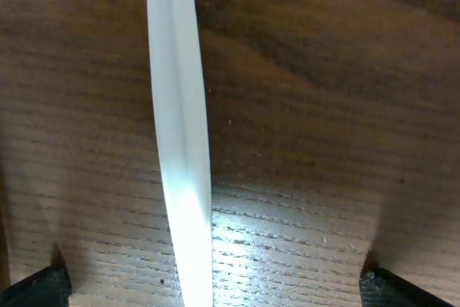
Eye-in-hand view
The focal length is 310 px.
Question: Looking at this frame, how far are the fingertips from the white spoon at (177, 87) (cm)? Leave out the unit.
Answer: 6.0

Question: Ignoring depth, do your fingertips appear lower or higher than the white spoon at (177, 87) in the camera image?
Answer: lower

